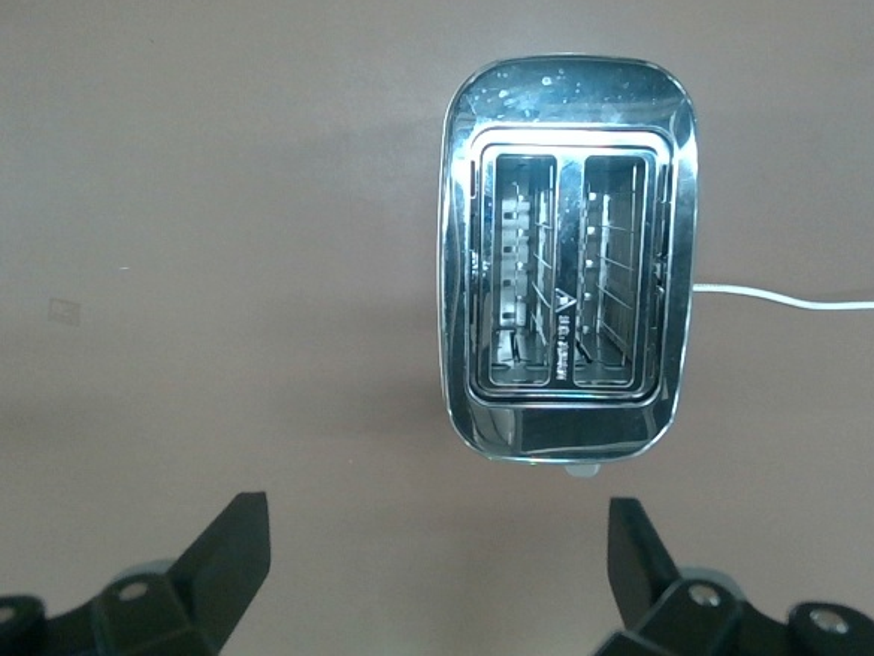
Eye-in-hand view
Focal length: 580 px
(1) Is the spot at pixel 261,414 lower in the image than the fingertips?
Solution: No.
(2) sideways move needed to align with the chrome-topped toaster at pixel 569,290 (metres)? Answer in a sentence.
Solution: Centering the tool tip on the chrome-topped toaster at pixel 569,290 calls for a sideways translation of 0.066 m right.
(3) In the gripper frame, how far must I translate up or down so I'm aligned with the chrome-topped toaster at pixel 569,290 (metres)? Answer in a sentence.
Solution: For the arm to point straight at the chrome-topped toaster at pixel 569,290, its up/down shift in the tool frame is 0.043 m up.
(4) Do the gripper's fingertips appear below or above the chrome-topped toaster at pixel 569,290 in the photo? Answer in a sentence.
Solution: In the photo, the gripper's fingertips are below the chrome-topped toaster at pixel 569,290.
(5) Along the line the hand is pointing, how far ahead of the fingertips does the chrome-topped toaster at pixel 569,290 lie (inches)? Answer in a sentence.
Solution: The approach depth from the fingertips to the chrome-topped toaster at pixel 569,290 is about 7.6 in.
